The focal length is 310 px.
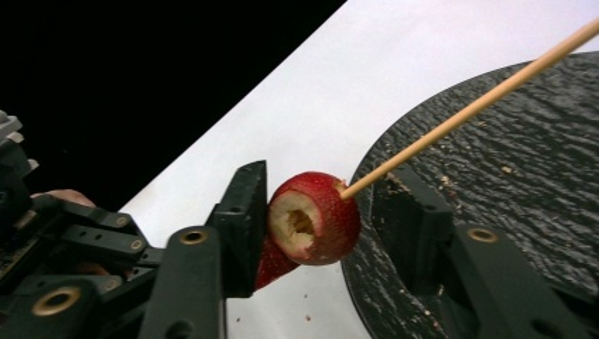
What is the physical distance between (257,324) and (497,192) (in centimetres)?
17.3

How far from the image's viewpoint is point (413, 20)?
1.190ft

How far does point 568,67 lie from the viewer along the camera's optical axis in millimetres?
182

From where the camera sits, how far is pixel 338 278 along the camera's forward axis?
200 mm

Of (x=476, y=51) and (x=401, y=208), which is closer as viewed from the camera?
(x=401, y=208)

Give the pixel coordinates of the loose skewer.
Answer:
(486, 100)

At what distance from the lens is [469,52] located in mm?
272

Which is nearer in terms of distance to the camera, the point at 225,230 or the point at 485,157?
the point at 225,230

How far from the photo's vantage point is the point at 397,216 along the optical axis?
0.277 ft

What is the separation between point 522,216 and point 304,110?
252 mm

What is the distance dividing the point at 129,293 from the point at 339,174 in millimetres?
211

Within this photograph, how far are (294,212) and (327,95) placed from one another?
0.936 feet

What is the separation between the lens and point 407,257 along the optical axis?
0.08 m

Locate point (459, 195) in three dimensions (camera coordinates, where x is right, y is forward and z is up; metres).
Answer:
(0.094, 0.180, -0.016)

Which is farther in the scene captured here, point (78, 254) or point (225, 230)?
point (78, 254)

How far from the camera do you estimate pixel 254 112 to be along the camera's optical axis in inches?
17.04

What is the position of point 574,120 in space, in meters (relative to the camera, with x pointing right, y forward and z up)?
(0.152, 0.168, 0.027)

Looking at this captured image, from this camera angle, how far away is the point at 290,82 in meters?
0.43
